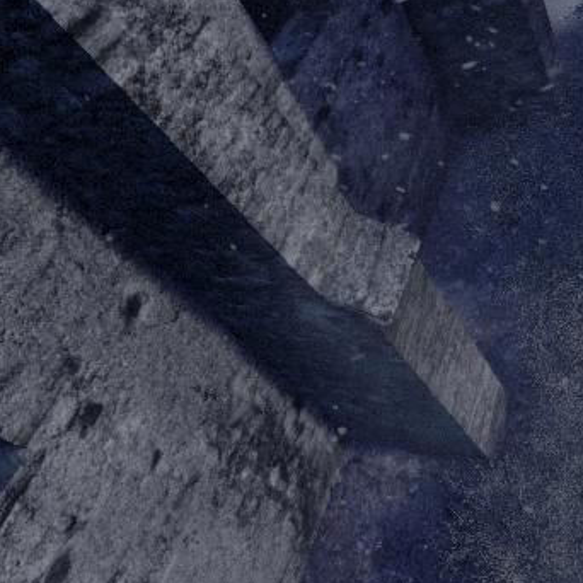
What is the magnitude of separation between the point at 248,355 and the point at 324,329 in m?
1.02

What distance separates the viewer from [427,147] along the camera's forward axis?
6.34 m

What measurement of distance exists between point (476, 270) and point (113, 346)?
12.2ft

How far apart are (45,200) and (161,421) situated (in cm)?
152

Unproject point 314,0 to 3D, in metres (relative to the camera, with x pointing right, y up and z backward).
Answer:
(0.22, 2.76, -4.95)

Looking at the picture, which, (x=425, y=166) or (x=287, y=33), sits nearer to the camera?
(x=287, y=33)

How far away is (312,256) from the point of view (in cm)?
303

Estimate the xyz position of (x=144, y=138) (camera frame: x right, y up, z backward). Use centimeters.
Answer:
(-62, 68, -245)

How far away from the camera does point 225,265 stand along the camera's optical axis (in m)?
3.22

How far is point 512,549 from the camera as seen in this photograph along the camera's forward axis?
3.60 meters

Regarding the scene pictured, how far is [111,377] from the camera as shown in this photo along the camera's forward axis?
11.4ft

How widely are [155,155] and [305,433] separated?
298cm

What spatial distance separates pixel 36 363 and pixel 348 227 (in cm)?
181

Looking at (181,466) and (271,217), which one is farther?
(181,466)

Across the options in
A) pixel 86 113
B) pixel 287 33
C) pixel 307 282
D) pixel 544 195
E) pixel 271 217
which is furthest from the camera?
pixel 544 195

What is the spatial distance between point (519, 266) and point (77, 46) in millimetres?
4213

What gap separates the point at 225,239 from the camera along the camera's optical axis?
2.95 meters

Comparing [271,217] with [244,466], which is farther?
[244,466]

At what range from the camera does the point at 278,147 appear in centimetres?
283

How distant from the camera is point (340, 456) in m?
5.16

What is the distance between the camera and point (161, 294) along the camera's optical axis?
12.1 feet

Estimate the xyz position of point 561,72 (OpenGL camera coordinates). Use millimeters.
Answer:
(3342, 2719, -6082)

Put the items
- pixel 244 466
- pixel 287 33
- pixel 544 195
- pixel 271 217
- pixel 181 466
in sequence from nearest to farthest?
1. pixel 271 217
2. pixel 181 466
3. pixel 244 466
4. pixel 287 33
5. pixel 544 195
